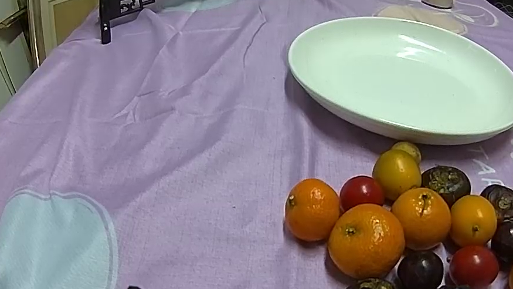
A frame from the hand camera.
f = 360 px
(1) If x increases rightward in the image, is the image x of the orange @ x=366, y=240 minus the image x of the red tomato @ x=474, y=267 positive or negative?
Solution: negative
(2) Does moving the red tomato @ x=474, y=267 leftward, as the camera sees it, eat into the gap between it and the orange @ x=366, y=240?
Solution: yes
